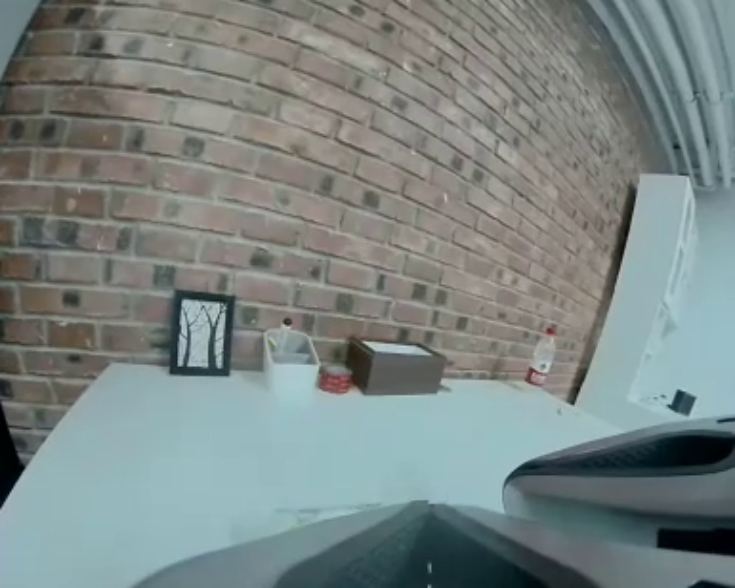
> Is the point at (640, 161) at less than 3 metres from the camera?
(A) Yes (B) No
A
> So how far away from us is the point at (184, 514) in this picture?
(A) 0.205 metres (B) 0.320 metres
A
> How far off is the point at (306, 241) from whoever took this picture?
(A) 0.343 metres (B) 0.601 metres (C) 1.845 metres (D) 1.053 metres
B
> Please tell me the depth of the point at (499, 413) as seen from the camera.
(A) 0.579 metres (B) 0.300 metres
A
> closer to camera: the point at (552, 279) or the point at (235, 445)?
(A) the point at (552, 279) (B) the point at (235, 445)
B
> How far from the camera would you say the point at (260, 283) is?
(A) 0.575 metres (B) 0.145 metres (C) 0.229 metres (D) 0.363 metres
A
